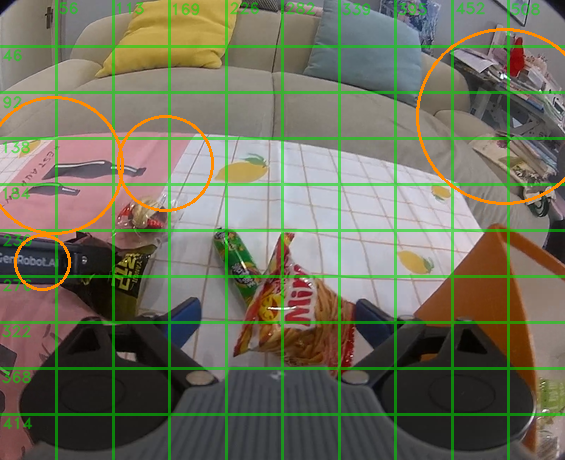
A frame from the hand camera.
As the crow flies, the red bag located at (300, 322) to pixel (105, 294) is 5.7 inches.
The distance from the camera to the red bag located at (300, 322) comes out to 5.3 inches.
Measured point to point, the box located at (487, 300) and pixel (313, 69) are 37.2 inches apart.
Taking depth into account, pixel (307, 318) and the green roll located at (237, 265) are 3.1 inches apart.
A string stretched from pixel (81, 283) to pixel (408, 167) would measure 19.8 inches.
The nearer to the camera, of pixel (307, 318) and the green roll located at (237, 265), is pixel (307, 318).
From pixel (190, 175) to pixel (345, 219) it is 7.5 inches.
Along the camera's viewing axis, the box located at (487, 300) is 4.5 inches out.
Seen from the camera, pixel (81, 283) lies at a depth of 6.3 inches.
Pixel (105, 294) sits 6.4 inches from the camera.
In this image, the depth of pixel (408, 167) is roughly 17.0 inches.
